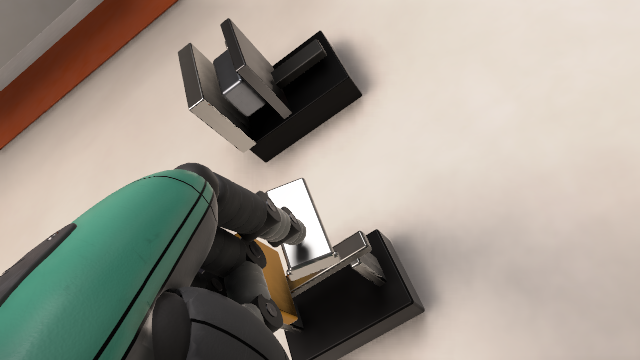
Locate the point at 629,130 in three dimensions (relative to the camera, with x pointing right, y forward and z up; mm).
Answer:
(211, 302, 34)

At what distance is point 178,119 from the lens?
23.46 inches

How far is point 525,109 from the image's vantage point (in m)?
0.347

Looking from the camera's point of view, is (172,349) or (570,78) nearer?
(172,349)

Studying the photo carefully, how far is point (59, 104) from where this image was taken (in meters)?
0.829

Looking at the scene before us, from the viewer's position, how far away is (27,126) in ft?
2.784

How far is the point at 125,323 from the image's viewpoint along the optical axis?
0.081m

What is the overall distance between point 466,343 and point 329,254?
0.134 m

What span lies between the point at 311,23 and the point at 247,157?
0.189 m

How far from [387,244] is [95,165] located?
50.4cm

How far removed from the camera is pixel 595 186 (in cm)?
29.6

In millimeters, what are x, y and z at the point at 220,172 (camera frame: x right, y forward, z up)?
(-113, 500, 8)

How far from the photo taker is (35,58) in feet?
3.372

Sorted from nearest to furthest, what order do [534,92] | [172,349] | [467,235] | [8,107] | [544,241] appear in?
[172,349], [544,241], [467,235], [534,92], [8,107]

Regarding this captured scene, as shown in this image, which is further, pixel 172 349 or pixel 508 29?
pixel 508 29

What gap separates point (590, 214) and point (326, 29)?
35.1 centimetres

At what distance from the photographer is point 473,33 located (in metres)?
0.408

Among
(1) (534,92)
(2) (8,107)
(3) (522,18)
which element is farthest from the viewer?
(2) (8,107)

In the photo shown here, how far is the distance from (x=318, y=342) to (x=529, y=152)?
20.9 cm

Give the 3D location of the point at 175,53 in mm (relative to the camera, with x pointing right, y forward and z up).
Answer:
(-225, 688, 197)

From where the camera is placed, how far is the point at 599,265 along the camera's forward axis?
0.900ft

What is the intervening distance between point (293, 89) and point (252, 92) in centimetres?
5.2

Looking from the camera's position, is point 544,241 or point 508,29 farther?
point 508,29
